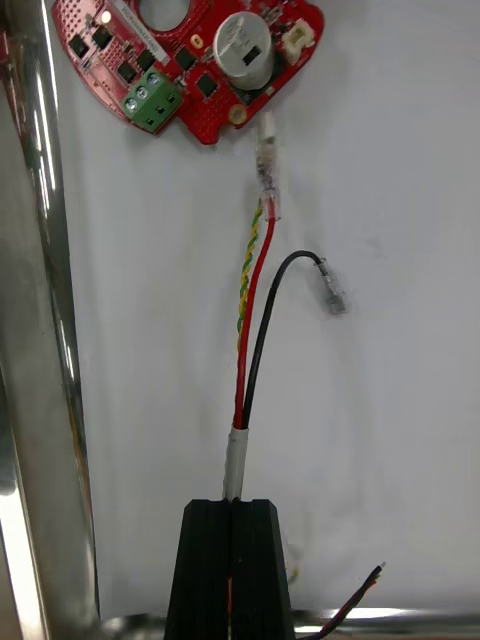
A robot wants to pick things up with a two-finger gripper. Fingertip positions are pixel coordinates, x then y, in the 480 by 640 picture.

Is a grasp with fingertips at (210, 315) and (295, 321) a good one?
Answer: No

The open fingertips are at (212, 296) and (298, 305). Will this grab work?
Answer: No

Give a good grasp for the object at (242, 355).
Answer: [[193, 361], [300, 365]]

